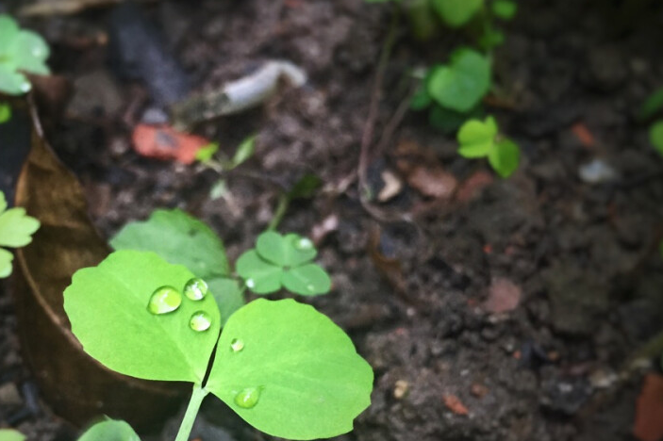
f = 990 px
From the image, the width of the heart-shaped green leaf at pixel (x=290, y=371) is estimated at 0.023 m.
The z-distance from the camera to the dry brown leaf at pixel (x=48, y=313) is 0.192 m.
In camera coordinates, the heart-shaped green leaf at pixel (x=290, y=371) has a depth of 0.171 m.
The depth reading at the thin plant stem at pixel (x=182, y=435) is 0.166 m.
